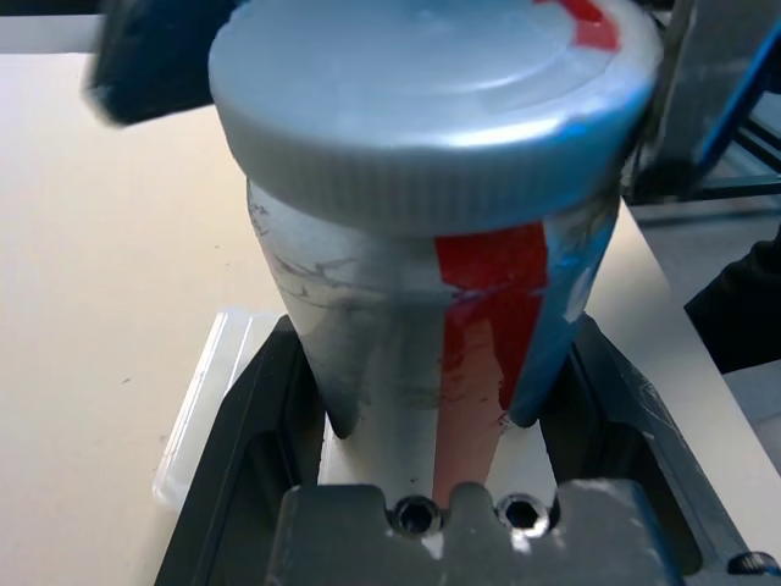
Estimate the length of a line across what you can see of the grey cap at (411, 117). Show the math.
Physical size ≈ 5.1 cm
Edges: (220, 117), (638, 117)
Size in the image = 638 - 220 = 418 px
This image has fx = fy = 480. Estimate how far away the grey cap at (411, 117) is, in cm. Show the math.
Distance from the camera = focal length · physical size / size in the image = 480 · 5.1 / 418 = 5.9 cm
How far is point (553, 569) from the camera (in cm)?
5.6
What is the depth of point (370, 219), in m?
0.058
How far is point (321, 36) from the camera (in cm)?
6.4
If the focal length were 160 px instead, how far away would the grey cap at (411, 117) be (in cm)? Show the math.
Distance from the camera = focal length · physical size / size in the image = 160 · 5.1 / 418 = 2.0 cm
